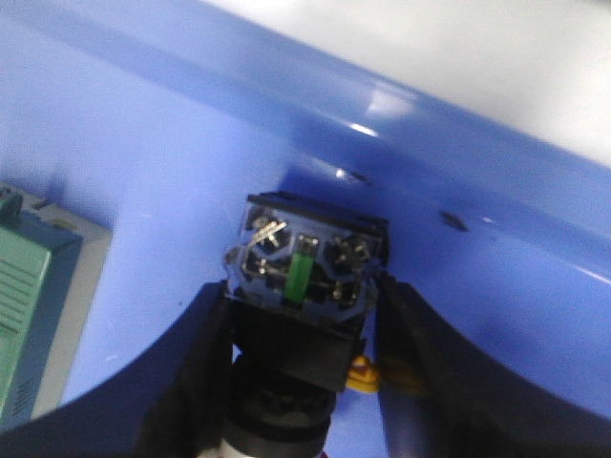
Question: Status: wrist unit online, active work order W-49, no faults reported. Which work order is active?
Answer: Work order W-49

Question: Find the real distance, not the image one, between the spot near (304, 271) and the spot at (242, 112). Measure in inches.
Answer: 2.4 inches.

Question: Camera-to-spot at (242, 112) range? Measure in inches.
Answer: 5.7 inches.

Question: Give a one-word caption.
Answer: Gripping

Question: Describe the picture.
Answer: Dark gripper fingers reach in from the bottom around a small black object with shiny metallic and green details, inside what looks like a blue tray, with a green and grey object at the left edge.

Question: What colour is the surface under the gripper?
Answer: Blue

